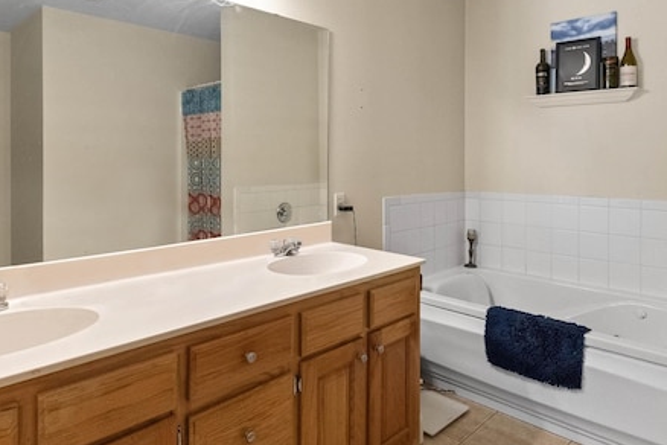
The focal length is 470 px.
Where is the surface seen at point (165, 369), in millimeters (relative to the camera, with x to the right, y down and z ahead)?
(-398, 347, 1126)

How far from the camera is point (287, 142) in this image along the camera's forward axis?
219 centimetres

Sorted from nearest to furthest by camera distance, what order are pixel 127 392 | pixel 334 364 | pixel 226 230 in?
1. pixel 127 392
2. pixel 334 364
3. pixel 226 230

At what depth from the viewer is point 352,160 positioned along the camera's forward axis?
2.50m

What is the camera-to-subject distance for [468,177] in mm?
3337

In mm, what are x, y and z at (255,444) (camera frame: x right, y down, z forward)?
(-219, 619, 1333)

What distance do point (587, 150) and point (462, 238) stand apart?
3.20ft

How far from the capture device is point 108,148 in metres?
1.61

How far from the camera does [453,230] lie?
3.23 metres

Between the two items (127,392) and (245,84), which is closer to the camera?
(127,392)

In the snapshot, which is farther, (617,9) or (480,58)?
(480,58)

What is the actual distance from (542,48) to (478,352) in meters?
1.92

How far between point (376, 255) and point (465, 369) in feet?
2.97

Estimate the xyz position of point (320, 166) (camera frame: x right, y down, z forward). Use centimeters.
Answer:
(-6, -28, 234)

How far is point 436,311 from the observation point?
2.55m

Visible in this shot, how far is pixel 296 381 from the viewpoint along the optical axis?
1.45 m

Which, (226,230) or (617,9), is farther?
(617,9)

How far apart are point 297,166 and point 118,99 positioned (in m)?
0.86

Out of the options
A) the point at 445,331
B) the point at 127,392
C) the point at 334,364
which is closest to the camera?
the point at 127,392

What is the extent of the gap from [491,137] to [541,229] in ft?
2.29

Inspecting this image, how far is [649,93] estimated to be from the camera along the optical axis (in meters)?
2.55

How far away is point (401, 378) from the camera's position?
1.84 metres

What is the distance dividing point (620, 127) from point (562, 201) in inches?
21.0
